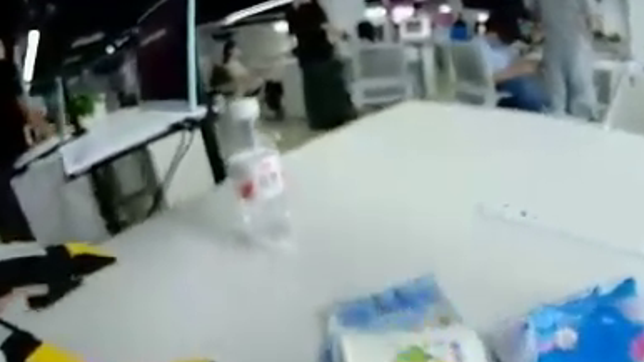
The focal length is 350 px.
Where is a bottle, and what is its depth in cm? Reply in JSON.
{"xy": [256, 177], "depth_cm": 39.5}
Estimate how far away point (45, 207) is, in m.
1.43
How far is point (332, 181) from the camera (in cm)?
58.3
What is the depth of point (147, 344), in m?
0.31
